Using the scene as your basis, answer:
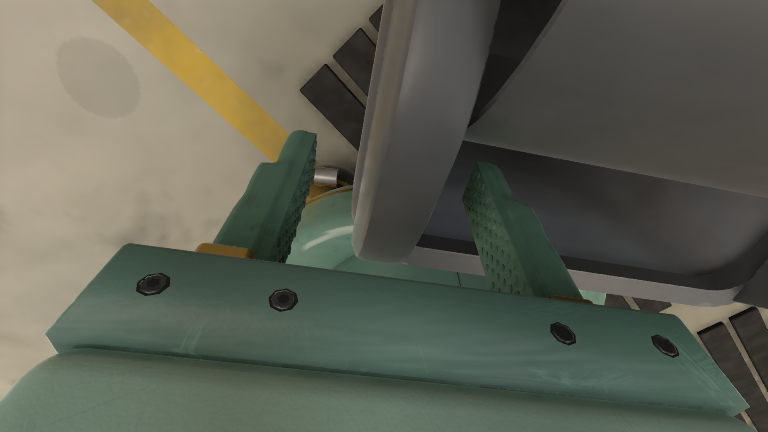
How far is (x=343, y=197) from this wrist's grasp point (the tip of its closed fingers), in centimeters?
29.9

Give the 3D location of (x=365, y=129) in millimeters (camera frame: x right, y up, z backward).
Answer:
(-10, 49, -199)

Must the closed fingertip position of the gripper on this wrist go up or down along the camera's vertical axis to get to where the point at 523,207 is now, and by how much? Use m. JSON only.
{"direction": "down", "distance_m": 0.018}

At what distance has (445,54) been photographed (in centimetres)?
8.7

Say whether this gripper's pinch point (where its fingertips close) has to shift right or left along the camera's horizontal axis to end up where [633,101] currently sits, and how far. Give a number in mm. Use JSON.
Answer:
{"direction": "right", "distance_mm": 56}

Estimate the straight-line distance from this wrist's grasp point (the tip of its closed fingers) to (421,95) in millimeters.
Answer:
62

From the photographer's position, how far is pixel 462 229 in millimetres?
282

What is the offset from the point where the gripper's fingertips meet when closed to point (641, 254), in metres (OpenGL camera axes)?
(0.219, -0.054, -0.154)

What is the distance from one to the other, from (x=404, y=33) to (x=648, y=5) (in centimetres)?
5.1

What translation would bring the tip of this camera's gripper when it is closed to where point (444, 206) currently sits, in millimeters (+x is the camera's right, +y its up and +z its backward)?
(48, -12, -156)

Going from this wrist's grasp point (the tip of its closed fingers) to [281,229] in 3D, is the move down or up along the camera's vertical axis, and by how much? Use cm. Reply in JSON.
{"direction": "down", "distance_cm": 2.4}

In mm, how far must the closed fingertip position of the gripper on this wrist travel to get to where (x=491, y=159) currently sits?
307

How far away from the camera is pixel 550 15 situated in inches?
20.29

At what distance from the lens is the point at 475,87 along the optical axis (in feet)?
0.30

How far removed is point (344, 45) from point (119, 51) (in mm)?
344

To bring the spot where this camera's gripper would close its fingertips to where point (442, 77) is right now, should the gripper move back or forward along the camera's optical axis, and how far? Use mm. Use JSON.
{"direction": "back", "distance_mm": 63}

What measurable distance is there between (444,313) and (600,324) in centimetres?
3.2

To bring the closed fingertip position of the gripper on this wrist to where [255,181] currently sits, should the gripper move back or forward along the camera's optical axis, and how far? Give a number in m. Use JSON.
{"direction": "back", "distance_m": 0.045}

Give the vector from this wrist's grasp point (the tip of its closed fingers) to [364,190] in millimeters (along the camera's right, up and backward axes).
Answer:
(-13, -9, -13)

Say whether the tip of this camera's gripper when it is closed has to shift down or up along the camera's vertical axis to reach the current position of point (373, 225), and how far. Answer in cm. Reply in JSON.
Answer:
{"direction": "down", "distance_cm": 2.4}
